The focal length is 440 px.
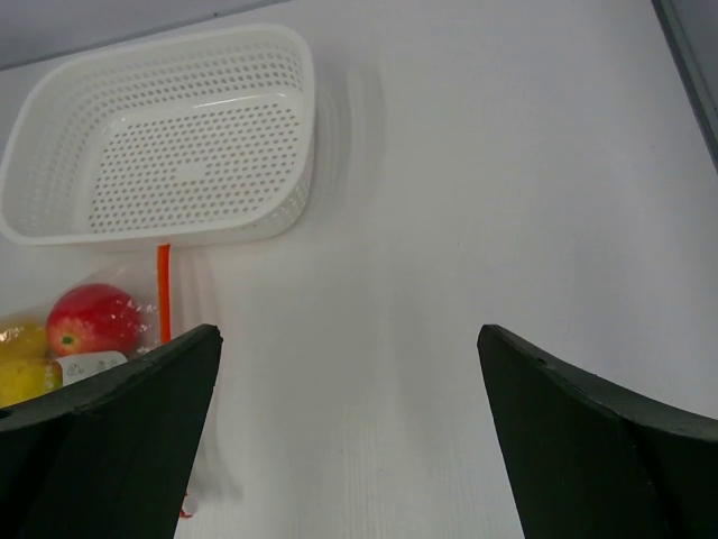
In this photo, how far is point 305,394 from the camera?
415mm

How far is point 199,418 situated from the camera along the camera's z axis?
130 mm

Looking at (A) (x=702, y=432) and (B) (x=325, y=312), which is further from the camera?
(B) (x=325, y=312)

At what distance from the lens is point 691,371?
0.356 meters

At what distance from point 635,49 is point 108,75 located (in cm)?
60.0

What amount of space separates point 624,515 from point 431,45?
54.6 centimetres

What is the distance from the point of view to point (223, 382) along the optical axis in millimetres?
435

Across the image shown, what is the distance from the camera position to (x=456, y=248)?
0.430 meters

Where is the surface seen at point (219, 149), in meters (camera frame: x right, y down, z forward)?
(-0.168, -0.149, 0.528)

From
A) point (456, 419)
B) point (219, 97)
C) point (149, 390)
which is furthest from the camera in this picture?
point (219, 97)

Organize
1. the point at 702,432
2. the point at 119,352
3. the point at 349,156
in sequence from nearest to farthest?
the point at 702,432 < the point at 119,352 < the point at 349,156

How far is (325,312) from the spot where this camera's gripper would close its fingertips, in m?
0.290

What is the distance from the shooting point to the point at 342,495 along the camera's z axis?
1.246ft

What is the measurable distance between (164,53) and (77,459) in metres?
0.539

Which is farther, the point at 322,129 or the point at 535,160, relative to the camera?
the point at 322,129

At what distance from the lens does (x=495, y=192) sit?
0.441 meters

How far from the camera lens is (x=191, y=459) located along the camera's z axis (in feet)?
0.407

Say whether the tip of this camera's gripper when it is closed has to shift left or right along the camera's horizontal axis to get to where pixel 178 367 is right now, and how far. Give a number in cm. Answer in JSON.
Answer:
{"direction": "left", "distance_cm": 4.3}

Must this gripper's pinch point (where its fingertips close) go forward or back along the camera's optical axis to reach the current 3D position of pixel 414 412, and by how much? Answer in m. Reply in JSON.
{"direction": "forward", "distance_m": 0.240}

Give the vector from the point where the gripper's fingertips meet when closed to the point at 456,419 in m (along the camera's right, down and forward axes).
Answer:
(0.088, 0.107, 0.232)

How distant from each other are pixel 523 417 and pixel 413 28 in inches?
21.24

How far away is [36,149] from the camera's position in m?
0.508

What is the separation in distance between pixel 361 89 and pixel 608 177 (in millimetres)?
286

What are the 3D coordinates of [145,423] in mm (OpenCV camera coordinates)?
(-47, 33, 96)

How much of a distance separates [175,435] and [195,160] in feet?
1.574

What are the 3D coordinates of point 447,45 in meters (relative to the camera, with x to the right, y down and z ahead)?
(0.104, -0.268, 0.513)
